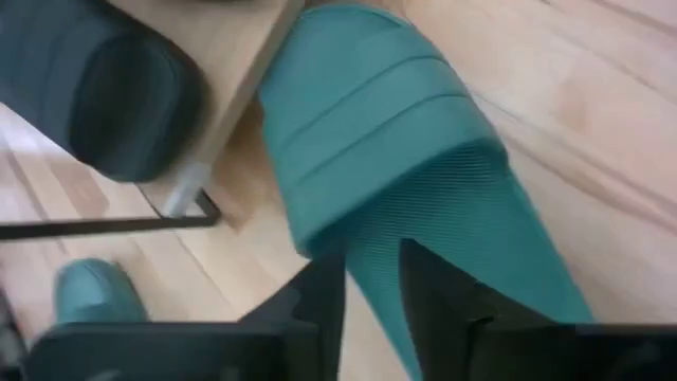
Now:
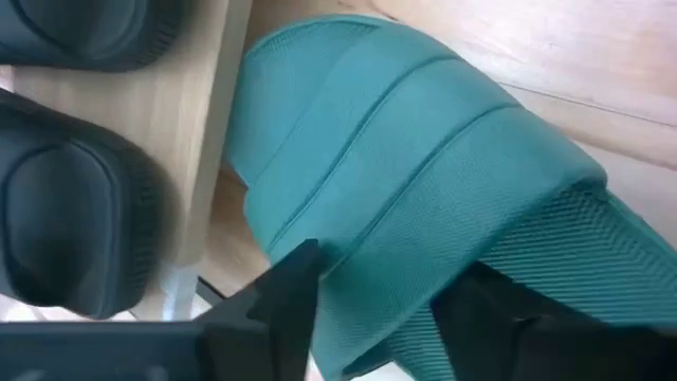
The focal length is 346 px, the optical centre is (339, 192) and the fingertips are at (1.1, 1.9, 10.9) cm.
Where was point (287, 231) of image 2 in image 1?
[290, 143]
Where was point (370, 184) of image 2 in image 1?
[353, 124]
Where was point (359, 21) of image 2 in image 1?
[388, 18]
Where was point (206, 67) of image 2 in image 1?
[274, 12]
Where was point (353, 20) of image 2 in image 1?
[384, 15]
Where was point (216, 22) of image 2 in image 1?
out of view
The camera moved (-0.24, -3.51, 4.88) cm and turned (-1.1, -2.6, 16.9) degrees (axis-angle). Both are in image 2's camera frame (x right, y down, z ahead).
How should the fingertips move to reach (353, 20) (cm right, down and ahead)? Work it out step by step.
In image 1: (384, 15)
Lens distortion: small
Corrected for the turn = (384, 15) rotated by (1.1, 2.6, -16.9) degrees = (345, -2)
Disparity in y = -2 - 20 = -22 px
Pixels from centre = -2 - 192 = -194 px
Depth = (focal length * move down - pixels from centre * move ahead) / disparity = (346 * (-3.51) - (-194) * 4.88) / (-22) = (-1214.46 - (-946.72)) / (-22) = -267.74 / (-22) = 12.2 cm
Right of the camera = (x - centre x) * depth / focal length = (353 - 339) * 12.2 / 346 = 0.5 cm
Down from the camera = (y - centre y) * depth / focal length = (20 - 192) * 12.2 / 346 = -6.1 cm
From the fingertips = (right, down, depth) - fingertips = (0.5, -6.1, 12.2) - (1.1, 1.9, 10.9) = (-0.6, -8.0, 1.3) cm
Is that point where the fingertips would close? no
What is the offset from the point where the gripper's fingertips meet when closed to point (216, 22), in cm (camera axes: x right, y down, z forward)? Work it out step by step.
In image 1: out of view, so can't triangulate
Depth by eye: about 13.4 cm
Right of the camera = (x - centre x) * depth / focal length = (216 - 339) * 13.4 / 346 = -4.8 cm
Down from the camera = (y - centre y) * depth / focal length = (22 - 192) * 13.4 / 346 = -6.6 cm
From the fingertips = (right, down, depth) - fingertips = (-4.8, -6.6, 13.4) - (1.1, 1.9, 10.9) = (-5.9, -8.5, 2.5) cm
Is that point where the fingertips would close? no
